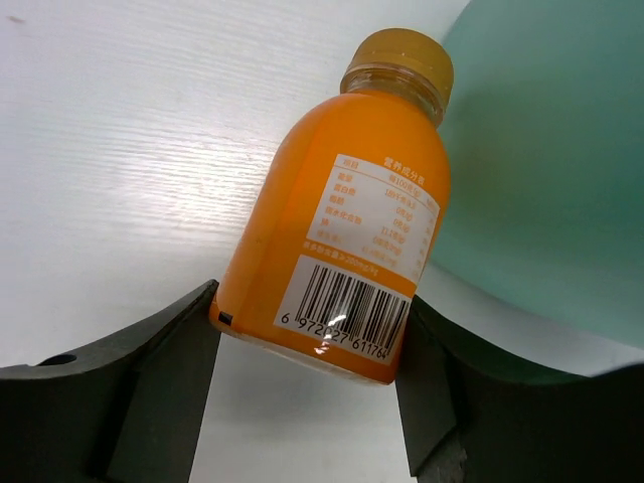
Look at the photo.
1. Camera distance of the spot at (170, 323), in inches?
approx. 4.0 in
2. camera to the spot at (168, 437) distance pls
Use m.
approx. 0.096 m
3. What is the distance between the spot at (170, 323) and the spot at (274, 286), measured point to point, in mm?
approx. 28 mm
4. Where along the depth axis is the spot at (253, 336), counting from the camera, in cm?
approx. 10.2 cm
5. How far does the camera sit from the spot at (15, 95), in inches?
approx. 8.2 in
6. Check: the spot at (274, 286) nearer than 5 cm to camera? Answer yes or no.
no
